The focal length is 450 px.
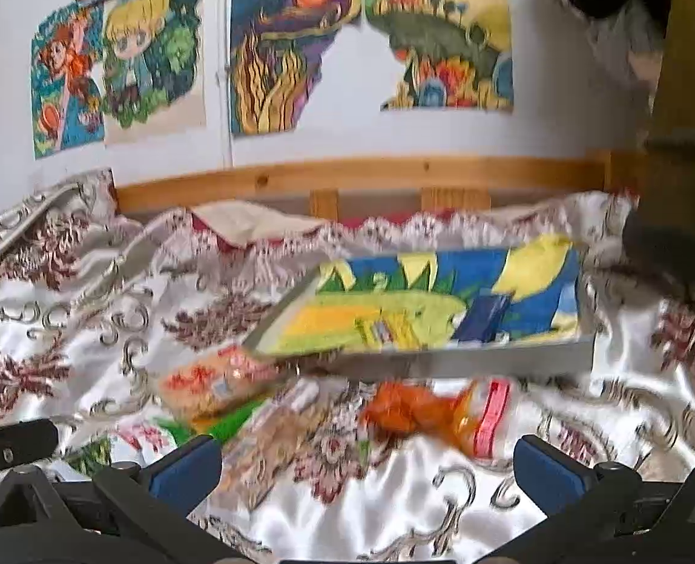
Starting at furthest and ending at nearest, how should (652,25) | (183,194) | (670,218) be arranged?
(183,194) → (652,25) → (670,218)

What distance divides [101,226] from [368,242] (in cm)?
44.1

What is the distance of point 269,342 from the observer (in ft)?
1.715

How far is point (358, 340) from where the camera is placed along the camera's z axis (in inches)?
19.44

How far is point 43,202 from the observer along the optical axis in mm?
632

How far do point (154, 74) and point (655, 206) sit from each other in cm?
91.1

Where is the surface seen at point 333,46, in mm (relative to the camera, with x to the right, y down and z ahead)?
(-29, -438, 760)

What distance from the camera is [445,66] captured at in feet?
2.430

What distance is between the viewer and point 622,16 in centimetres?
43.4

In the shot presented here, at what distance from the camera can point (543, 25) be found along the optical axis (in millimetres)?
680

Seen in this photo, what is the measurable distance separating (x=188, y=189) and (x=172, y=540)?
0.829 m

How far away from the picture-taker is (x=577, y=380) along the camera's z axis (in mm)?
369

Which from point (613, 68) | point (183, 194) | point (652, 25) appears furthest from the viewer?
point (183, 194)

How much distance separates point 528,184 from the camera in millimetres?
713

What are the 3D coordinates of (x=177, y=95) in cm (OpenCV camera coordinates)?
(-34.6, -38.7, 82.5)

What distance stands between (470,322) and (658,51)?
1.370 ft

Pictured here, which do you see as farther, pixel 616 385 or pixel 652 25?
pixel 652 25

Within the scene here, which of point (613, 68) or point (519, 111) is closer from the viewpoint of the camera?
point (613, 68)

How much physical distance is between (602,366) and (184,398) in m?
0.383

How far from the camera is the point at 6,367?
1.394 feet

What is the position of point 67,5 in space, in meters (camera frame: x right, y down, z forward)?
(-0.682, -0.696, 0.790)

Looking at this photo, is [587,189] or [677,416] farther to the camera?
[587,189]

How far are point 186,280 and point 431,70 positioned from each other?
1.838ft
